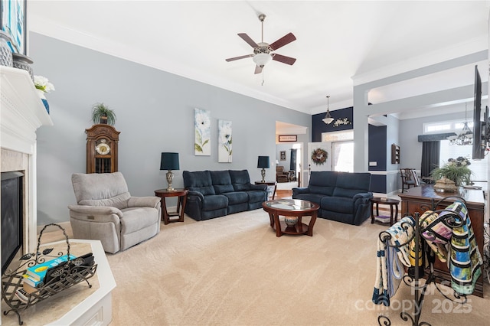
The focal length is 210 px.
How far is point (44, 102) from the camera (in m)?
1.72
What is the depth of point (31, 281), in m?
1.12
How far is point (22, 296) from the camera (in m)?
1.09
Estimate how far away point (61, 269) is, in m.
1.23
